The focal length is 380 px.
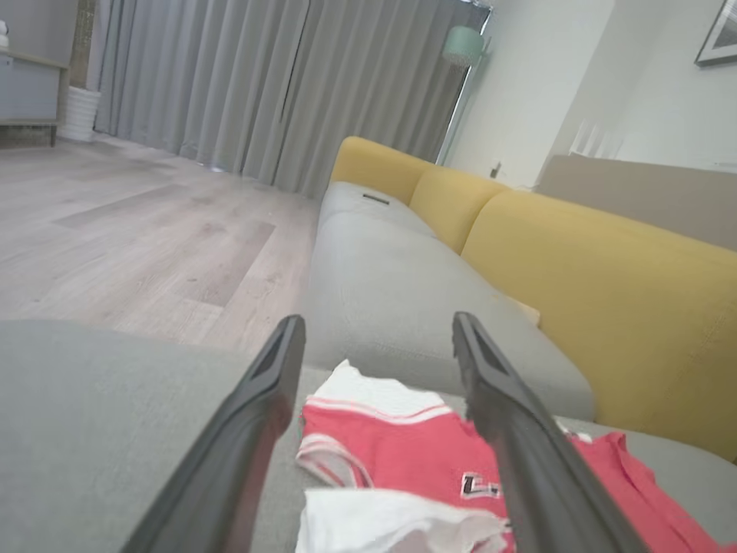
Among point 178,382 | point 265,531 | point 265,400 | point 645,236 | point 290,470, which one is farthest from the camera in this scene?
point 645,236

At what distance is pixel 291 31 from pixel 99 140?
181.5 cm

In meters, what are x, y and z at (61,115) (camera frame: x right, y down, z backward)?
(-1.926, -1.010, -2.346)

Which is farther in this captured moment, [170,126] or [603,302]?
[170,126]

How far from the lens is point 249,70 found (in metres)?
3.317

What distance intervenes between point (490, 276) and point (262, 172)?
111.46 inches

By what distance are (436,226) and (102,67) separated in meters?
3.244

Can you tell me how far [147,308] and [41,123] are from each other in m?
1.982

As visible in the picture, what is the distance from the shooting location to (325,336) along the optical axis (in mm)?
686

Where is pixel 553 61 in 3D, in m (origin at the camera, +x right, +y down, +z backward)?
(1.007, -1.177, -2.044)

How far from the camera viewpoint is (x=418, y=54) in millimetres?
3404

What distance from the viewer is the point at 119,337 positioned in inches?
15.16

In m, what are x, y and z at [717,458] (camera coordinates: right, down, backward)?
(0.586, 0.306, -0.580)

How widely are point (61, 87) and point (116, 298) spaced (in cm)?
204.3

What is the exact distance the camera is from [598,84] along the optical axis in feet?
5.704

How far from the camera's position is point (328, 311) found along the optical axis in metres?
0.738

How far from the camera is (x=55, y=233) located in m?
1.321

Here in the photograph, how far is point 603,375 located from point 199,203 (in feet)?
7.266

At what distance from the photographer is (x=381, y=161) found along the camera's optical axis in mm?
2832

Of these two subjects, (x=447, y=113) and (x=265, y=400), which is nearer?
(x=265, y=400)

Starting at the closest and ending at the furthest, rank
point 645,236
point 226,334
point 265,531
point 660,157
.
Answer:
point 265,531
point 645,236
point 226,334
point 660,157

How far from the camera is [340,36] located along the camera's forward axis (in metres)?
3.300

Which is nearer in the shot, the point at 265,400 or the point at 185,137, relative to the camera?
the point at 265,400
